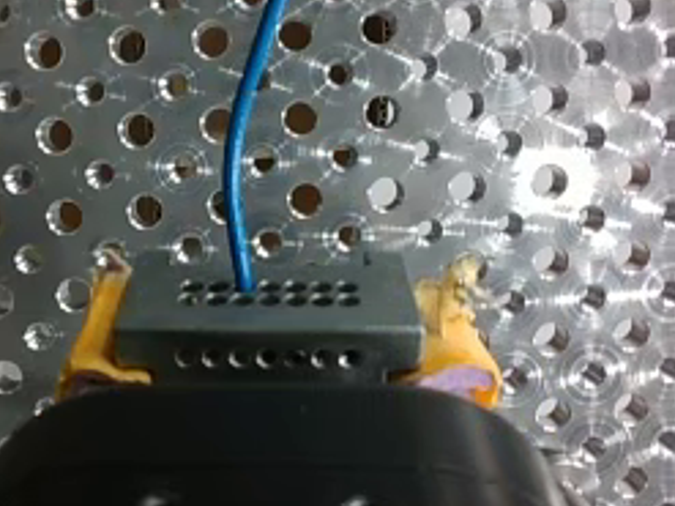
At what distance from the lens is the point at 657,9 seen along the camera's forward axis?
204 mm

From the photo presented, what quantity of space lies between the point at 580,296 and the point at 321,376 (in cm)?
12.0

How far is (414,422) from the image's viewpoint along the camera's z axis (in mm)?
82

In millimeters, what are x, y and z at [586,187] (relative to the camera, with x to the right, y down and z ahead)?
(62, -16, 210)

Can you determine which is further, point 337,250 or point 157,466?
point 337,250

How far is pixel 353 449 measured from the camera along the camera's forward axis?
0.078 meters

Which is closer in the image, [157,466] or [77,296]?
[157,466]

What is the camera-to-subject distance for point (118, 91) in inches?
7.70

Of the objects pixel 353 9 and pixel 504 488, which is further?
pixel 353 9

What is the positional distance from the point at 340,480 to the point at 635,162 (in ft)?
0.524

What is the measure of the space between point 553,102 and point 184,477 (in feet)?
0.519

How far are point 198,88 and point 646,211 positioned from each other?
116 mm

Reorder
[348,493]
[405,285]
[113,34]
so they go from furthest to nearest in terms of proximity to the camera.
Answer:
[113,34]
[405,285]
[348,493]

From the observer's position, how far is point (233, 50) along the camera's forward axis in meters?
0.197

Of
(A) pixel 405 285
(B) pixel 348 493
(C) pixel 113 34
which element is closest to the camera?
(B) pixel 348 493

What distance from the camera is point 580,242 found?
0.213 metres

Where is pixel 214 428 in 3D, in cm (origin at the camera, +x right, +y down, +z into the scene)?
(-1.2, 1.7, 8.0)

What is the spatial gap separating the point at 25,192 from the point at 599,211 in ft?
0.470

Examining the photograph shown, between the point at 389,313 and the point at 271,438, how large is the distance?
3.8 cm

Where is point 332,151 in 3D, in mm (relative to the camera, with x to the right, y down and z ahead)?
(-1, -25, 203)

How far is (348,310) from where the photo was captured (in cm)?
11.4

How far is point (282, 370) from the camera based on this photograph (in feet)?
0.368

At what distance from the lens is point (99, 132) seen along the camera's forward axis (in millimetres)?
197
